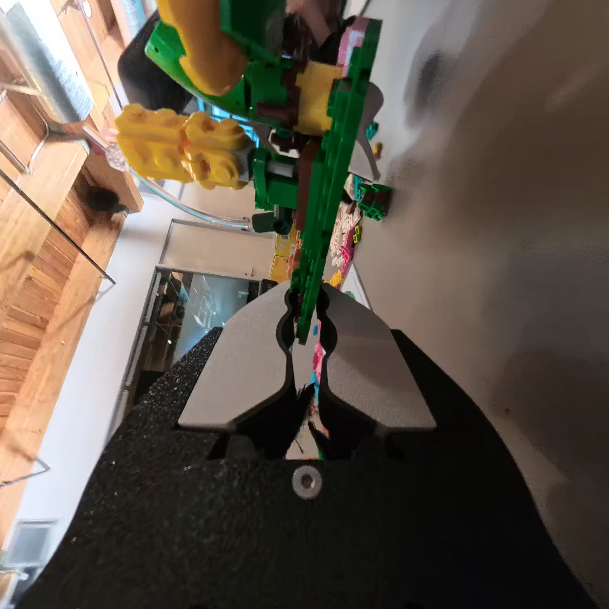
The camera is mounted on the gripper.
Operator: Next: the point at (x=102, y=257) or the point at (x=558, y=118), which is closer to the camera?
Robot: Comparing how far the point at (x=102, y=257) and the point at (x=558, y=118) are from the camera, the nearer is the point at (x=558, y=118).
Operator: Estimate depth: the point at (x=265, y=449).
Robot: In camera coordinates, the point at (x=265, y=449) has a depth of 9.8cm.
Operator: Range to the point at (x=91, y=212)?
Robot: The range from the camera to the point at (x=91, y=212) is 397.3cm.
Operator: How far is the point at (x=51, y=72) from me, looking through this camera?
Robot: Relative to the camera, the point at (x=51, y=72) sits at a depth of 205.2cm.
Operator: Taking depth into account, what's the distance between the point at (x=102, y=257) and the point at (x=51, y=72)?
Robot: The actual distance between the point at (x=102, y=257) and the point at (x=51, y=72) is close to 239.4cm.
